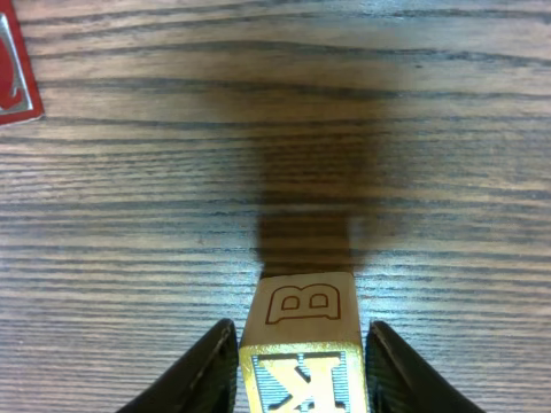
**Question:** Current distance from fingertips to the yellowish block?
**Answer:** About 0.7 cm

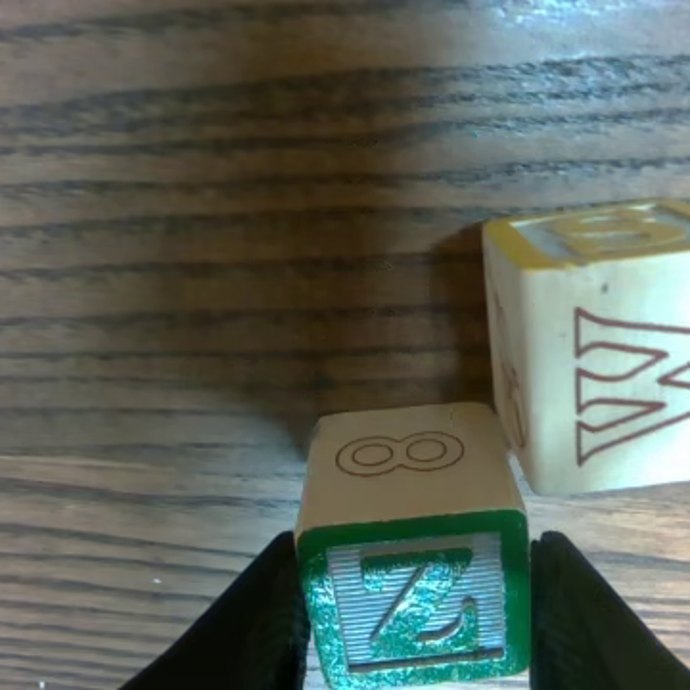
**Question:** Current distance from fingertips to the whitish block at <413, 533>?
**Answer:** About 1.8 cm

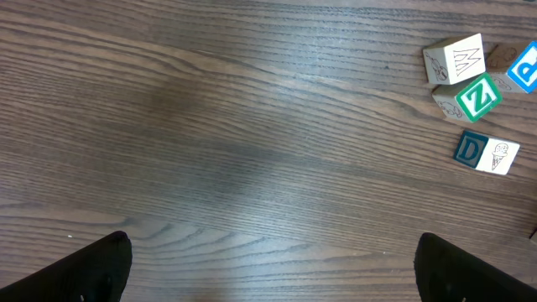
**Question:** Current distance from fingertips to the whitish block at <454, 57>?
**Answer:** About 21.0 cm

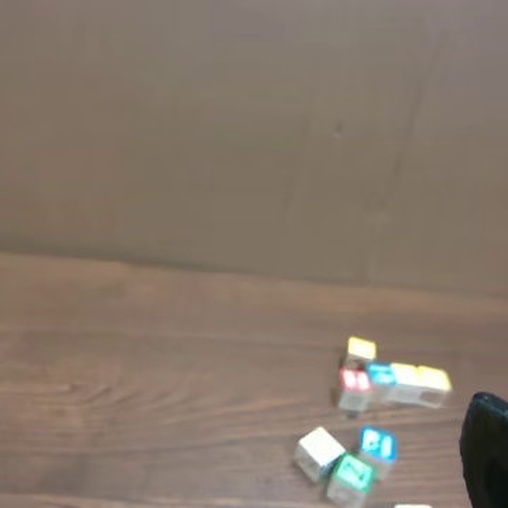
**Question:** Current distance from fingertips to the whitish block at <319, 450>?
**Answer:** About 35.3 cm

